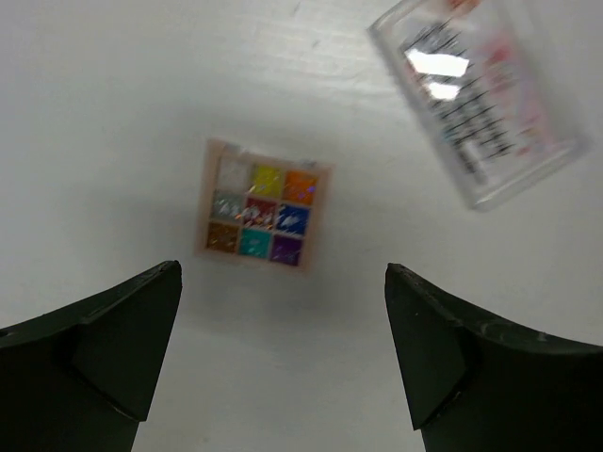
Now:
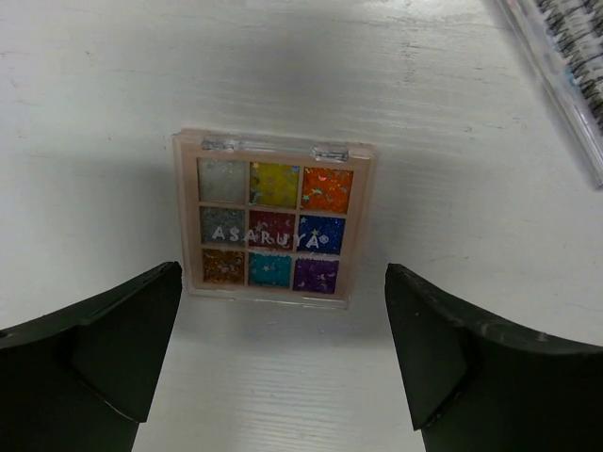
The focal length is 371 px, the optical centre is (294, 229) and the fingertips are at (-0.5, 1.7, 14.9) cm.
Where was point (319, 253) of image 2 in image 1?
[290, 233]
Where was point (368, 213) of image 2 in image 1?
[325, 207]
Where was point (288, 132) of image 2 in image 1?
[279, 147]
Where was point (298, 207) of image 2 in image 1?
[280, 197]
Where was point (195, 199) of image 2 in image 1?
[212, 185]
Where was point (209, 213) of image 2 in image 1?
[219, 196]
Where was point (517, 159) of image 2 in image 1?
[419, 182]
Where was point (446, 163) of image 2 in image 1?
[375, 178]
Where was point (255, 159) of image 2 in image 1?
[256, 162]
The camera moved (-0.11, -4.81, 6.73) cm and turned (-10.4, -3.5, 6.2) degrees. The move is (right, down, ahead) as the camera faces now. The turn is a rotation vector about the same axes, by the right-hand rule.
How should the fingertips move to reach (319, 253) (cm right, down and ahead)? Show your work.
In image 1: (290, 233)
Lens distortion: small
Without the rotation = (290, 233) rotated by (10.4, 3.5, -6.2) degrees = (310, 164)
Parallax in y = 164 - 253 = -89 px
Pixels from centre = 164 - 229 = -65 px
Depth = (focal length * move down - pixels from centre * move ahead) / parallax = (371 * (-4.81) - (-65) * 6.73) / (-89) = (-1784.51 - (-437.45)) / (-89) = -1347.06 / (-89) = 15.1 cm
Right of the camera = (x - centre x) * depth / focal length = (319 - 294) * 15.1 / 371 = 1.0 cm
Down from the camera = (y - centre y) * depth / focal length = (253 - 229) * 15.1 / 371 = 1.0 cm
From the fingertips = (right, down, depth) - fingertips = (1.0, 1.0, 15.1) - (-0.5, 1.7, 14.9) = (1.5, -0.7, 0.2) cm
If I closed now, would that point be between the fingertips? maybe
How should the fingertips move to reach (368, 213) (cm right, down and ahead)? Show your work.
In image 1: (325, 207)
Lens distortion: small
Without the rotation = (325, 207) rotated by (10.4, 3.5, -6.2) degrees = (343, 133)
Parallax in y = 133 - 213 = -80 px
Pixels from centre = 133 - 229 = -96 px
Depth = (focal length * move down - pixels from centre * move ahead) / parallax = (371 * (-4.81) - (-96) * 6.73) / (-80) = (-1784.51 - (-646.08)) / (-80) = -1138.43 / (-80) = 14.2 cm
Right of the camera = (x - centre x) * depth / focal length = (368 - 294) * 14.2 / 371 = 2.8 cm
Down from the camera = (y - centre y) * depth / focal length = (213 - 229) * 14.2 / 371 = -0.6 cm
From the fingertips = (right, down, depth) - fingertips = (2.8, -0.6, 14.2) - (-0.5, 1.7, 14.9) = (3.3, -2.3, -0.7) cm
If I closed now, would that point be between the fingertips? no
